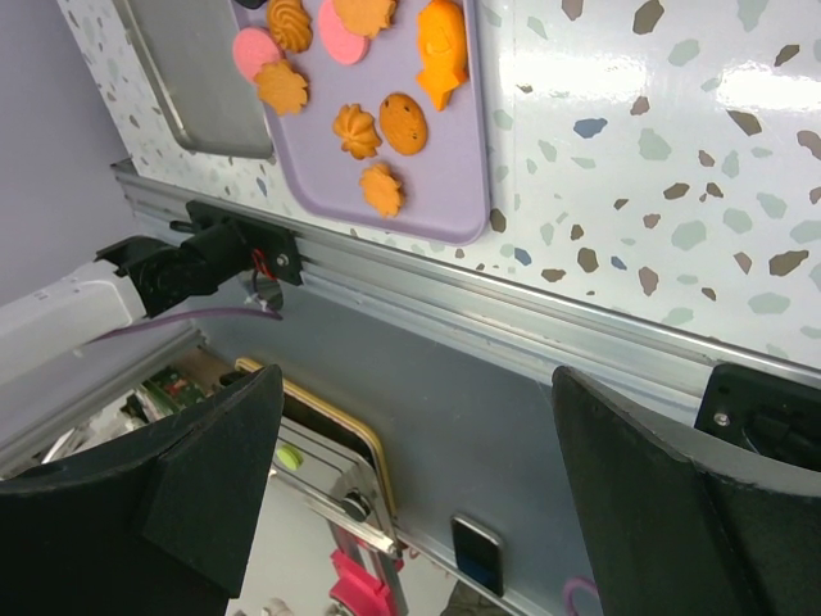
Shifting my gaze from the round chip cookie at (403, 125) to the pink cookie at (254, 48) in this shot, do my eyes move left or right?
left
Would a gripper starting at the right edge of the image have more or less risk of hitting the orange flower cookie at (284, 89) than one at the left edge?
less
If a line-scan sensor read this frame column by column starting from the left edge, which would it capture first, the round chip cookie at (403, 125) or the pink cookie at (254, 48)?
the pink cookie
